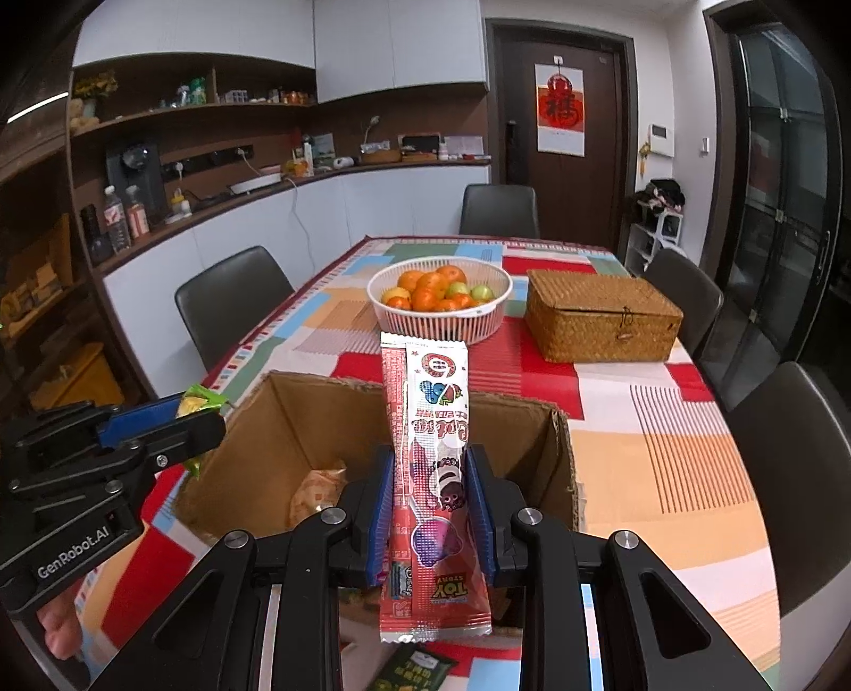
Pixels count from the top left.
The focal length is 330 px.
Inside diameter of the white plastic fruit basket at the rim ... 251 millimeters
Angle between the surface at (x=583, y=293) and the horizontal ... 1 degree
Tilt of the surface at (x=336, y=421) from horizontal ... 88 degrees
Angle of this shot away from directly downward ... 56 degrees
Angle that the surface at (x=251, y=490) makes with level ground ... 89 degrees
